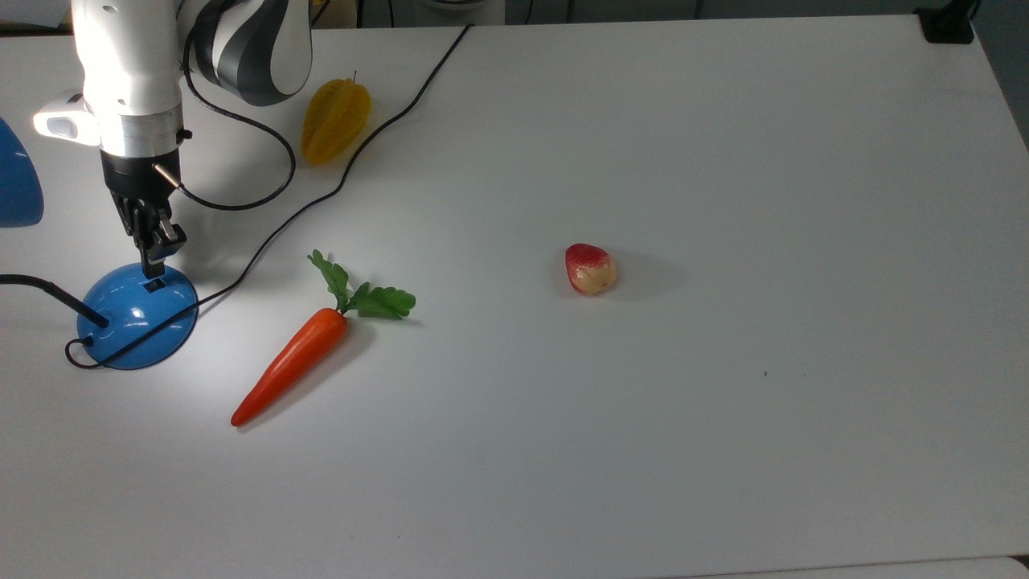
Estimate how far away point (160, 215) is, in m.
0.772
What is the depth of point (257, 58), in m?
0.689
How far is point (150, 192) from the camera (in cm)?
74.9
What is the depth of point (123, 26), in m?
0.631
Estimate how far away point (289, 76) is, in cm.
71.7
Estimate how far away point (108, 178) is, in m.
0.741
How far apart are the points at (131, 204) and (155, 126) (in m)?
0.131
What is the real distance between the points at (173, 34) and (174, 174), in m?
0.152
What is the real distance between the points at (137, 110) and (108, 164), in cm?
8.2
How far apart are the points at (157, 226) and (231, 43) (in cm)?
22.2
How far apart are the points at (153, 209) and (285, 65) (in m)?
0.218
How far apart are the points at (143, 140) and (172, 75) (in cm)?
7.0
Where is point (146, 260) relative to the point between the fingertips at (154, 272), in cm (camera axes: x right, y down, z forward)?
0.4, -1.3, -2.7
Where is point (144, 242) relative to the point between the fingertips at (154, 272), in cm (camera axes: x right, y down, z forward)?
1.5, -3.2, -5.4
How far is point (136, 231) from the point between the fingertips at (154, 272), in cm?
6.6
